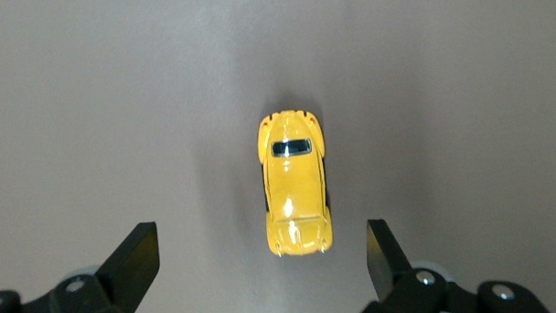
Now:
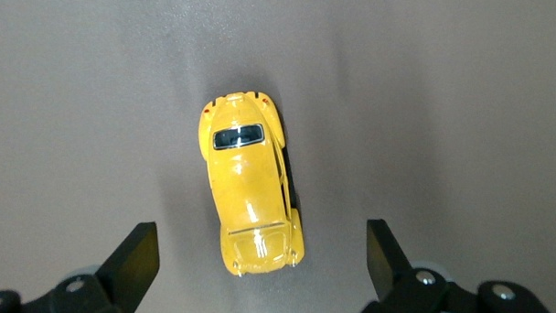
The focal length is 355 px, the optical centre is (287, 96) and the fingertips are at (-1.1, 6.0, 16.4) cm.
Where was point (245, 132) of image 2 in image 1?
[295, 144]
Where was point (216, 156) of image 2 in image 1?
[272, 161]
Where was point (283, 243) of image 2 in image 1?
[317, 233]
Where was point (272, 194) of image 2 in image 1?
[314, 194]
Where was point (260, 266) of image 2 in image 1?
[296, 250]
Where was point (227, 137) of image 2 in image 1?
[281, 147]
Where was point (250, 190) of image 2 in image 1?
[296, 190]
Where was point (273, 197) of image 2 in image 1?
[314, 197]
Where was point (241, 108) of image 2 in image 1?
[293, 124]
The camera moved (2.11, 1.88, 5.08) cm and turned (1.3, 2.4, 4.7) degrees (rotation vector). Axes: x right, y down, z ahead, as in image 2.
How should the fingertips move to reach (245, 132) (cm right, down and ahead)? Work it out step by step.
Same point in image 1: (295, 144)
Lens distortion: small
Without the rotation = (295, 144) rotated by (-1.3, -2.4, -4.7) degrees = (284, 152)
Parallax in x = 284 − 245 = 39 px
Pixels from centre = 284 − 287 = -3 px
Depth = (focal length × move right − pixels from centre × move ahead) / parallax = (355 × 2.11 − (-3) × 5.08) / 39 = (749.05 − (-15.24)) / 39 = 764.29 / 39 = 19.6 cm
Right of the camera = (x − centre x) × depth / focal length = (245 − 287) × 19.6 / 355 = -2.3 cm
Down from the camera = (y − centre y) × depth / focal length = (132 − 96) × 19.6 / 355 = 2.0 cm
Offset = (right, down, depth) − fingertips = (-2.3, 2.0, 19.6) − (-1.1, 6.0, 16.4) = (-1.2, -4.0, 3.2) cm
Would closing now pinch that exact spot? no
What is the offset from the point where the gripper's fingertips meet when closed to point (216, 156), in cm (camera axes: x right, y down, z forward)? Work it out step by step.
Same point in image 1: (272, 161)
Lens distortion: small
Without the rotation = (272, 161) rotated by (-1.3, -2.4, -4.7) degrees = (263, 171)
Parallax in x = 263 − 216 = 47 px
Pixels from centre = 263 − 287 = -24 px
Depth = (focal length × move right − pixels from centre × move ahead) / parallax = (355 × 2.11 − (-24) × 5.08) / 47 = (749.05 − (-121.92)) / 47 = 870.97 / 47 = 18.5 cm
Right of the camera = (x − centre x) × depth / focal length = (216 − 287) × 18.5 / 355 = -3.7 cm
Down from the camera = (y − centre y) × depth / focal length = (156 − 96) × 18.5 / 355 = 3.1 cm
Offset = (right, down, depth) − fingertips = (-3.7, 3.1, 18.5) − (-1.1, 6.0, 16.4) = (-2.6, -2.9, 2.1) cm
Would closing now pinch that exact spot? no
